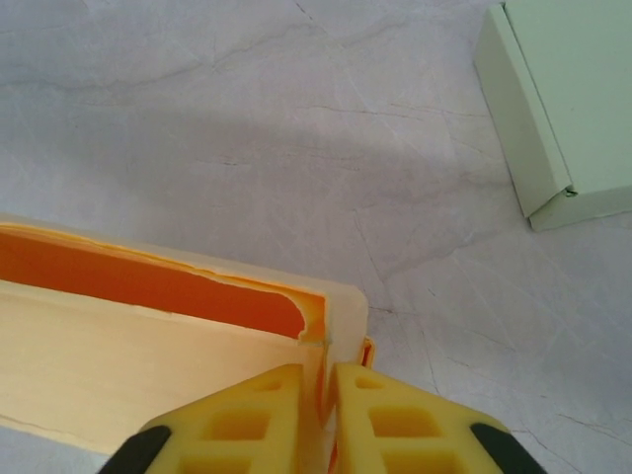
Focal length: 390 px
Does the box located at [554, 59] lie on the left-hand or right-hand side of the gripper?

right

how far forward must the claw go to be level with the box located at [554, 59]
Use centimeters. Just the number.

12.5

